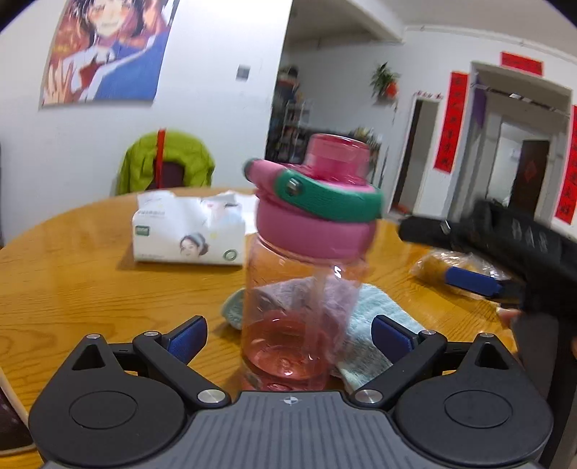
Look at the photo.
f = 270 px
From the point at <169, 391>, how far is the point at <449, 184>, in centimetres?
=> Roughly 282.1 centimetres
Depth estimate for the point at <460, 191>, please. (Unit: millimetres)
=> Roughly 2894 millimetres
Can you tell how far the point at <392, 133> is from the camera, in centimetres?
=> Roughly 258.7 centimetres
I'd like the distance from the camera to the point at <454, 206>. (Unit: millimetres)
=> Roughly 2932 millimetres
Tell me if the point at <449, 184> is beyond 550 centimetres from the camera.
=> No
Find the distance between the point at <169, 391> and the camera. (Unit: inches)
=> Roughly 2.3 inches
